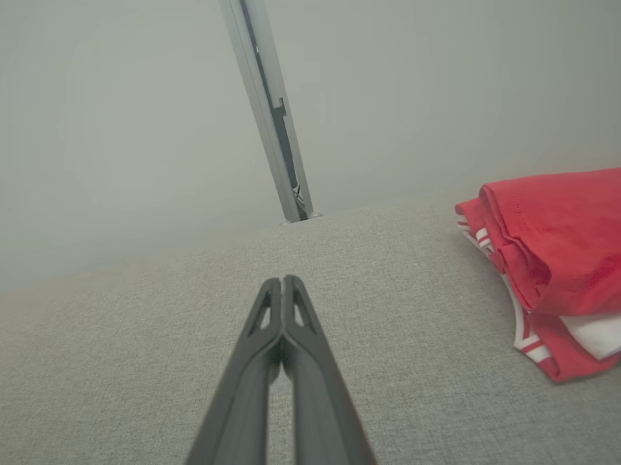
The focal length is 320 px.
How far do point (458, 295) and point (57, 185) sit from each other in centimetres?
84.2

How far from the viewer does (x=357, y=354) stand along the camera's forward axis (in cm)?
23.1

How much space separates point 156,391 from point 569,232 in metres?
0.318

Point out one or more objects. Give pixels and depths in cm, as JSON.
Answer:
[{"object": "garment", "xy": [588, 252], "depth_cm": 20.7}]

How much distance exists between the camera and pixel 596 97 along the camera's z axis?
66.6cm

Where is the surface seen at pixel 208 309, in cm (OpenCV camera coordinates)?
(-10.3, 7.8, 31.3)

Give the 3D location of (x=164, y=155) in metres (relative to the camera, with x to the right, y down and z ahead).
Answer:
(-0.324, -0.172, 0.676)

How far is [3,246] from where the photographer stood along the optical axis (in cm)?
74.6

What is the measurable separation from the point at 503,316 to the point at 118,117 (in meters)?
0.733

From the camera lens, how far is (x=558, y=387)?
192 mm

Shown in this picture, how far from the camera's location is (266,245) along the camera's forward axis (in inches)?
16.13

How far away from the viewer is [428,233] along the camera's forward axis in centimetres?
34.9

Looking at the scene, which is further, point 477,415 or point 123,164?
point 123,164

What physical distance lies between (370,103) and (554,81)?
1.163 feet

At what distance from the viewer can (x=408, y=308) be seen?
26.0 centimetres

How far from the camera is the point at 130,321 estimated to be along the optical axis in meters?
0.323

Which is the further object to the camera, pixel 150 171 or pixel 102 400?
pixel 150 171

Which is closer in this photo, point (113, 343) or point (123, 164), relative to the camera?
point (113, 343)
